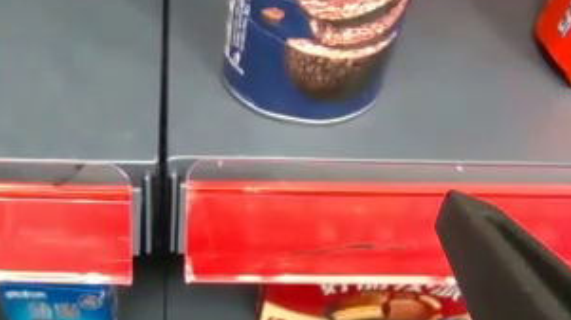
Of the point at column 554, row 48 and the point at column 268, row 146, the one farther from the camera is the point at column 554, row 48.
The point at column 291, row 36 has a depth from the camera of 9.0 inches.
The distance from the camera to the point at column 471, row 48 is 11.9 inches.
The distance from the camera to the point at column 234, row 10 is 9.4 inches.
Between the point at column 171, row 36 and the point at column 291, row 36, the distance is 3.0 inches.
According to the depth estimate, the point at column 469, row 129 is 10.4 inches from the camera.
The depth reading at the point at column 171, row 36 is 11.1 inches.
